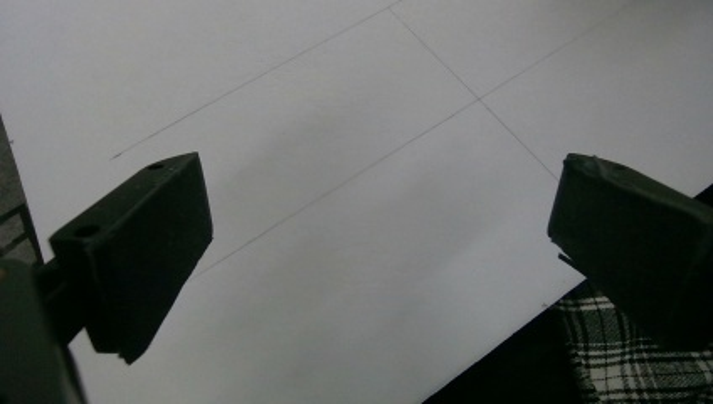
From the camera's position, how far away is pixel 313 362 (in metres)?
0.17

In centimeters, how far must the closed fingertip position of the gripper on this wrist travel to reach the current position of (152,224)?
5.9

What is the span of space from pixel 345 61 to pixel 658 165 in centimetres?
18.5

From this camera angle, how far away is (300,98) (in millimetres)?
223

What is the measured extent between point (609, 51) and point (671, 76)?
3.6cm

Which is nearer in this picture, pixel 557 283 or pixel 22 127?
pixel 557 283

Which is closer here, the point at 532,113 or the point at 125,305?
the point at 125,305

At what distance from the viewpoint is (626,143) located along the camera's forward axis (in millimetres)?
197

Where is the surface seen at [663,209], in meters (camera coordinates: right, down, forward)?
(0.054, 0.001, 0.063)

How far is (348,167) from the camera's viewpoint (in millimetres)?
203

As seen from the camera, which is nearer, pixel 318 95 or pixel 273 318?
pixel 273 318

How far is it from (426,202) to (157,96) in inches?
7.10

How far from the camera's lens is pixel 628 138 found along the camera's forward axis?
0.651ft

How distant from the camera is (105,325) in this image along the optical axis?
0.203ft

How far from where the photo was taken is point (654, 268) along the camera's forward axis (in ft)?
0.21

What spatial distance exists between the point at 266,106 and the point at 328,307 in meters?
0.12

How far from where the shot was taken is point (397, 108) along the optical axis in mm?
215

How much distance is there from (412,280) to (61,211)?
198mm

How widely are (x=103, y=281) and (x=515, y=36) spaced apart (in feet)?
0.82

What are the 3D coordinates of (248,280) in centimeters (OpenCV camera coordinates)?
(-5.5, 3.9, 18.3)

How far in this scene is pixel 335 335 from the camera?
0.561 feet

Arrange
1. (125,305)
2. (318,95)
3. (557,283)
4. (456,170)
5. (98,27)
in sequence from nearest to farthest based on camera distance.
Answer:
1. (125,305)
2. (557,283)
3. (456,170)
4. (318,95)
5. (98,27)

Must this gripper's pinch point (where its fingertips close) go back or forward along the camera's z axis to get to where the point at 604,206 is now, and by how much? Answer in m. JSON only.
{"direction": "back", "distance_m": 0.032}

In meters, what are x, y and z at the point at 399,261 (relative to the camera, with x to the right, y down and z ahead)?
(0.021, 0.030, 0.182)

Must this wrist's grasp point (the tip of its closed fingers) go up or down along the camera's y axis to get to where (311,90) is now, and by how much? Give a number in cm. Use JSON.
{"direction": "up", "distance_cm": 6.4}

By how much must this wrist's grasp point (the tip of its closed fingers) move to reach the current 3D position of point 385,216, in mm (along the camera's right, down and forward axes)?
(11, 12, 84)

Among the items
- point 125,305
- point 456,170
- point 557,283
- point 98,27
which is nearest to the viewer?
point 125,305
